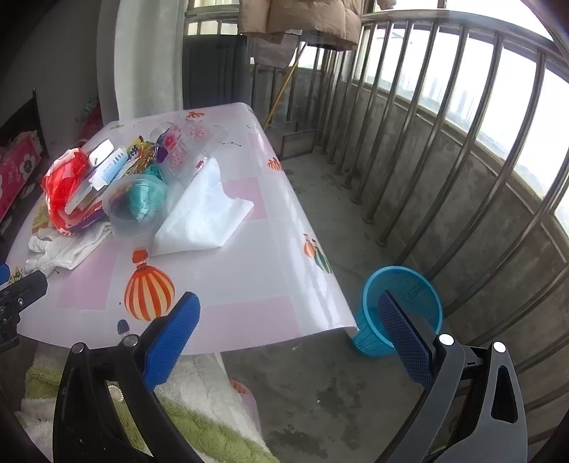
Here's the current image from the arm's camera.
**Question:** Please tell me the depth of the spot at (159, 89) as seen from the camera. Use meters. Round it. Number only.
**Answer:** 0.69

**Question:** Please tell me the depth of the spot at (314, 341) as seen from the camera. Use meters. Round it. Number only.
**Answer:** 0.58

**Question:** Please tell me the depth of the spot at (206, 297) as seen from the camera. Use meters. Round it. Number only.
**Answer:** 0.18

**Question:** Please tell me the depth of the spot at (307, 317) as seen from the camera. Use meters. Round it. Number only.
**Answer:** 0.17

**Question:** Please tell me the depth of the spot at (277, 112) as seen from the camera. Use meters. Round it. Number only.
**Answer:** 1.51

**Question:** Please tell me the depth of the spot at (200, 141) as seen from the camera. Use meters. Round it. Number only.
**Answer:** 0.22

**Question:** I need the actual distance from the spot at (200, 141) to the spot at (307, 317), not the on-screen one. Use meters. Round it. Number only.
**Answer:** 0.21

